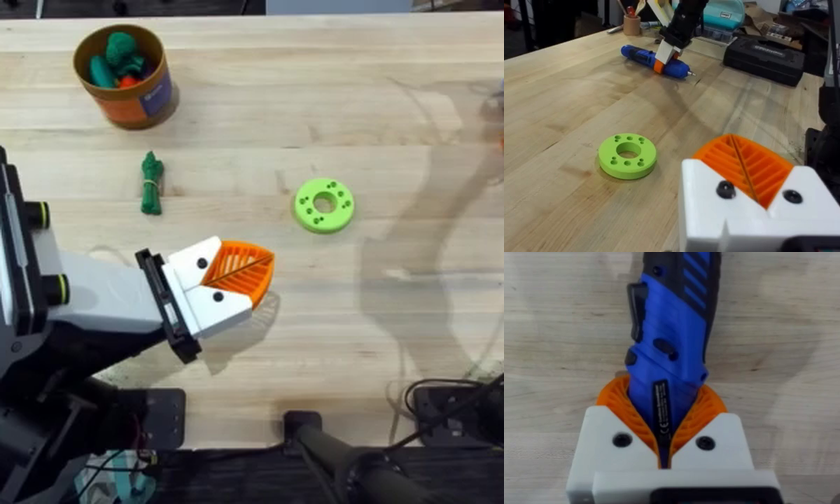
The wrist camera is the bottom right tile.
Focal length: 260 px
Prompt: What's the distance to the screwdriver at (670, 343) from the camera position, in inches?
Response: About 6.4 in from the camera.

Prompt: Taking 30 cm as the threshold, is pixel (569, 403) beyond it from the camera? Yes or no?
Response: no

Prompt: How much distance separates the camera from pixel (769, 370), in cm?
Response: It's 20.8 cm away.

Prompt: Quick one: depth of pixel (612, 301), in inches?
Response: 7.1 in or so.

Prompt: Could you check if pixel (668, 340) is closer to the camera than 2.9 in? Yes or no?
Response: no

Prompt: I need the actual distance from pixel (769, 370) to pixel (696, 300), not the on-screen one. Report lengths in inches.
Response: I get 3.5 in.

